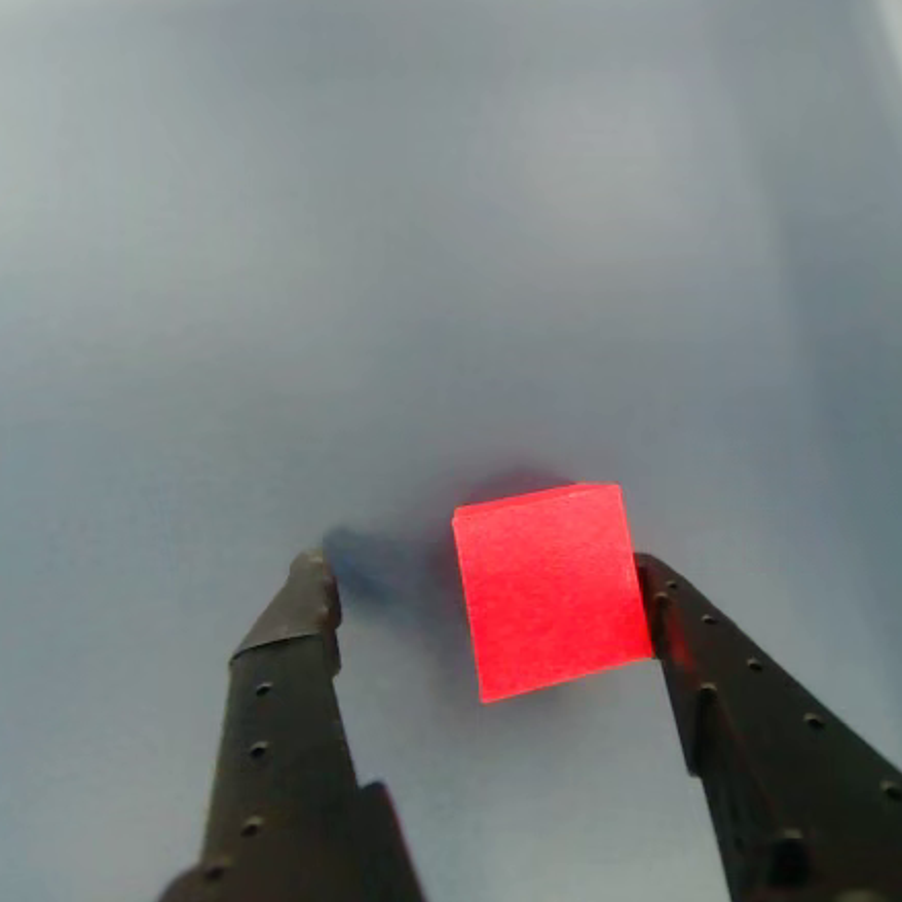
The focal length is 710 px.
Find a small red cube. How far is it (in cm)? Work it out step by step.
Pixel: (555, 607)
Endpoints: (532, 493), (567, 678)
Span in pixels = sqrt((567 - 532)^2 + (678 - 493)^2) = 188 px
Real span ≈ 3.4 cm
Depth = focal length * real span / span in pixels = 710 * 3.4 / 188 = 12.8 cm
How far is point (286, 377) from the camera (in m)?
0.16
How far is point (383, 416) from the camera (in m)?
0.17
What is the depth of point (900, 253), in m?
0.20
